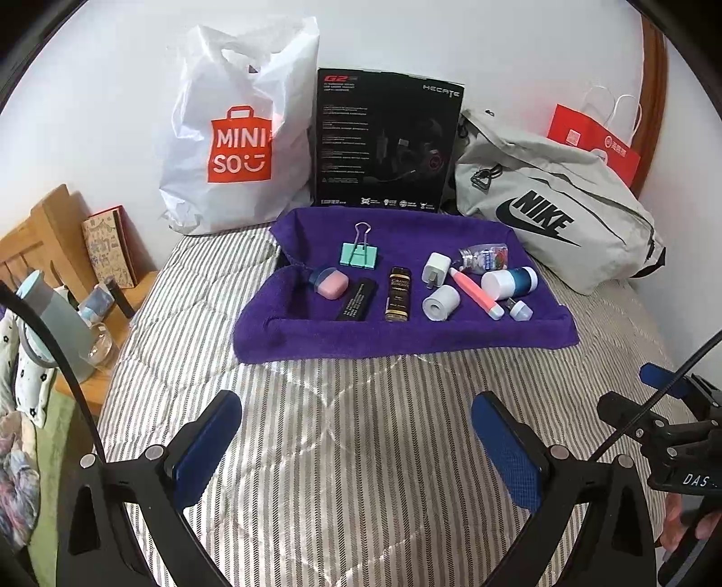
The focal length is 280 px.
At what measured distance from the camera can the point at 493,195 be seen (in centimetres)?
37.4

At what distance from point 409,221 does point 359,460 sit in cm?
31.5

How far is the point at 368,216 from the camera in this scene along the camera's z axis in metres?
0.373

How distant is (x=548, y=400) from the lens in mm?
231

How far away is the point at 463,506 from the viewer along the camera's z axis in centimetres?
16.8

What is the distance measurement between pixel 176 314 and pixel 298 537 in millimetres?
271

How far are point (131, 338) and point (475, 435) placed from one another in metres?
0.384

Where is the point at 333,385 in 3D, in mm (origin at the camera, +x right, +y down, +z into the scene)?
(-20, 64, 239)

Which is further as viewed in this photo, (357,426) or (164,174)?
(164,174)

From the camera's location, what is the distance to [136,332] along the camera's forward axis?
10.14 inches

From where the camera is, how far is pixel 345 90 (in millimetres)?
287

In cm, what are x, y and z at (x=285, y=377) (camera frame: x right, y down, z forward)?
(-6.5, 5.8, 24.2)

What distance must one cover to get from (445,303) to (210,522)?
11.54 inches

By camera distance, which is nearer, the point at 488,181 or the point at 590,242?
the point at 590,242

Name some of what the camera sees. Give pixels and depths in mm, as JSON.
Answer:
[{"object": "black bar", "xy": [357, 299], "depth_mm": 286}, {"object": "dark bottle", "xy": [399, 292], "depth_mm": 297}, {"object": "pink pen", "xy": [477, 292], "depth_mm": 306}, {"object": "black box", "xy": [383, 140], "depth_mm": 348}, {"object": "white cap", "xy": [439, 301], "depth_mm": 269}, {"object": "white bag", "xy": [240, 130], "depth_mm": 261}]

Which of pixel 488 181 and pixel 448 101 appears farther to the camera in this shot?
pixel 488 181

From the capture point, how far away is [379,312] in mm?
290

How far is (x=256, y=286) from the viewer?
1.027ft
